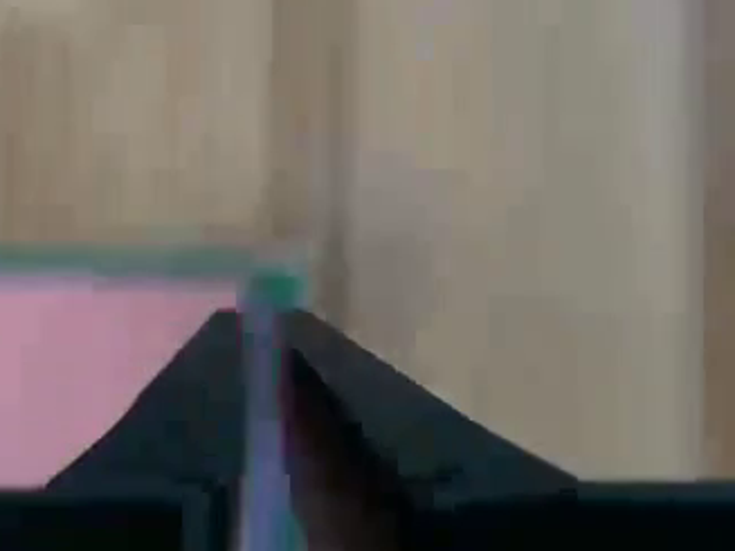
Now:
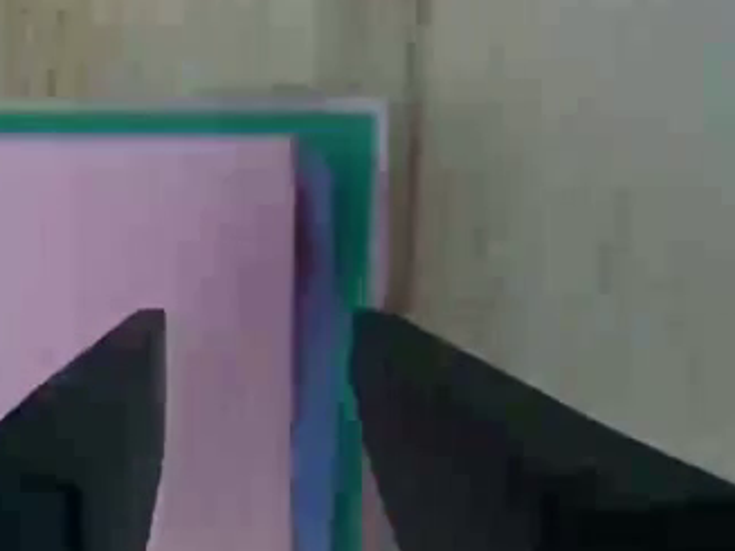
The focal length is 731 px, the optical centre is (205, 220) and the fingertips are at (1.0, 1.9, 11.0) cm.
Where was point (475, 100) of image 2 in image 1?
[385, 235]
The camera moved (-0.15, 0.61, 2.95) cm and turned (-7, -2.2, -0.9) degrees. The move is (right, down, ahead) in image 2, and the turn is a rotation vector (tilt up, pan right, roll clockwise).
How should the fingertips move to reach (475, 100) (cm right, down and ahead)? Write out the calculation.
Match in image 1: (385, 235)
Lens distortion: small
With the camera's turn undone = (385, 235) rotated by (7, 2.2, 0.9) degrees = (416, 148)
Shift in x = 416 - 475 = -59 px
Pixels from centre = 416 - 205 = 211 px
Depth = (focal length * move right - pixels from centre * move ahead) / shift = (731 * (-0.15) - 211 * 2.95) / (-59) = (-109.65 - 622.45) / (-59) = -732.1 / (-59) = 12.4 cm
Right of the camera = (x - centre x) * depth / focal length = (475 - 205) * 12.4 / 731 = 4.6 cm
Down from the camera = (y - centre y) * depth / focal length = (100 - 220) * 12.4 / 731 = -2.0 cm
Offset = (right, down, depth) - fingertips = (4.6, -2.0, 12.4) - (1.0, 1.9, 11.0) = (3.6, -3.9, 1.4) cm
Between the fingers? no
